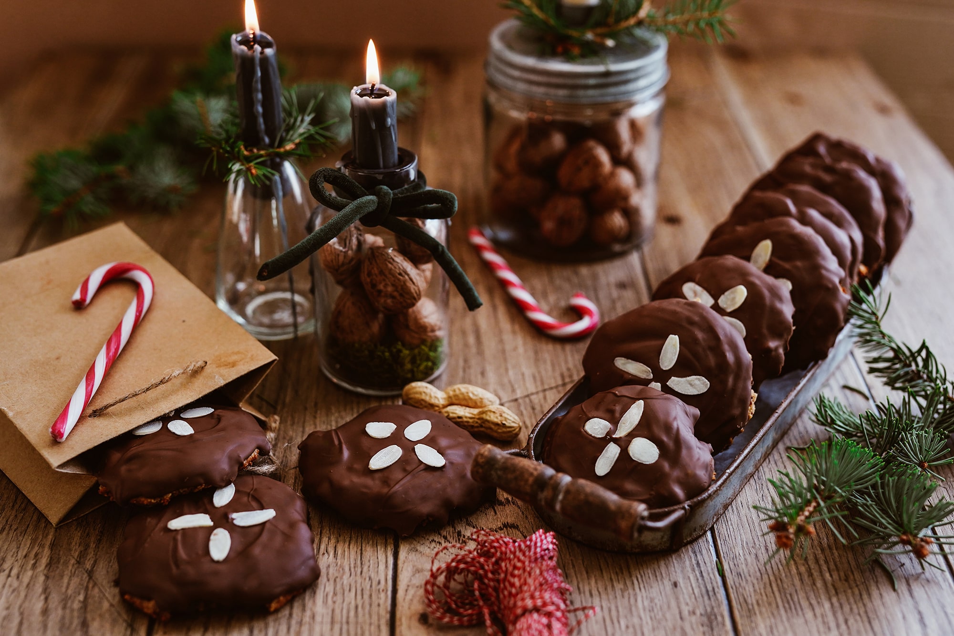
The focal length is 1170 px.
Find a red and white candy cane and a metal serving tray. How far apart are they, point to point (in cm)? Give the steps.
Red and white candy cane: pixel (110, 343), depth ≈ 55.3 cm
Metal serving tray: pixel (635, 517), depth ≈ 47.0 cm
Gap in the image plane ≈ 24.7 cm
Depth gap = 55.3 - 47.0 = 8.3 cm
Distance = √(gap in the image plane² + depth gap²) = √(24.7² + 8.3²) = 26.1 cm
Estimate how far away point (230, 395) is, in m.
0.56
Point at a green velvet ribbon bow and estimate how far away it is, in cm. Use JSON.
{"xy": [376, 216], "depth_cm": 55.5}
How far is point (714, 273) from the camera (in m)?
0.57
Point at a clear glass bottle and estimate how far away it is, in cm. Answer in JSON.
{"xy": [379, 299], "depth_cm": 57.5}
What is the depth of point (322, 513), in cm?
53.7
